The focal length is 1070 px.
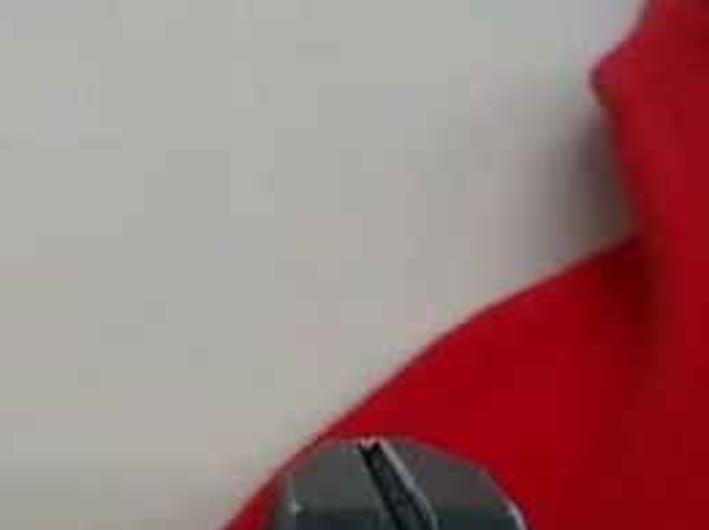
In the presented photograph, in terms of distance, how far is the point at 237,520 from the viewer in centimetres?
10.7

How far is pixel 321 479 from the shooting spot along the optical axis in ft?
0.258

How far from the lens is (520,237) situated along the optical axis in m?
0.150

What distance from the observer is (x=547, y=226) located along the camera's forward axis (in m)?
0.153

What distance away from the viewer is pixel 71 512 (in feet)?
0.342

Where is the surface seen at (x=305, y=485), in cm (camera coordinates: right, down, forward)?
(-0.4, 1.6, 7.7)

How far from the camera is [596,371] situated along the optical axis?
0.130 meters

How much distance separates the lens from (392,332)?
130mm

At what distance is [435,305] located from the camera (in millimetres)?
134

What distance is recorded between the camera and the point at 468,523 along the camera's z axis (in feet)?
0.239
